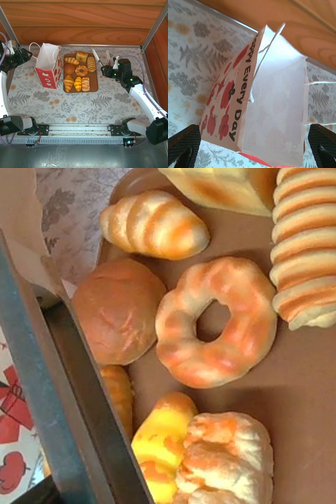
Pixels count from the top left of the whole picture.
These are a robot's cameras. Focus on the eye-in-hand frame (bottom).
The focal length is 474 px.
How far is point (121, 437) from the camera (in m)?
0.085
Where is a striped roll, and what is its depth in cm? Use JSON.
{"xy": [319, 235], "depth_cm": 31.4}
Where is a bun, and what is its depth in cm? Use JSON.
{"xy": [119, 310], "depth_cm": 38.1}
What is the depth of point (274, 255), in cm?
33.5
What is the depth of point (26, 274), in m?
0.090
